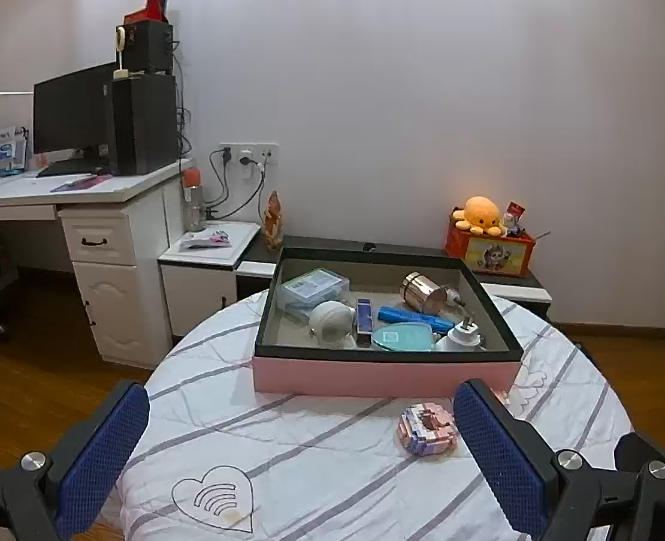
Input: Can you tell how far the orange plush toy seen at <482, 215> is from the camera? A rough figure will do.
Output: Looks like 1285 millimeters.
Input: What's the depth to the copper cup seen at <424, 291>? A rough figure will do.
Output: About 487 millimeters from the camera.
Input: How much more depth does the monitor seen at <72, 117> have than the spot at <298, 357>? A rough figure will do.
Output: About 864 millimeters further away.
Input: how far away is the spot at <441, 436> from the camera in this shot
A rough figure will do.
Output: The depth is 294 millimeters.
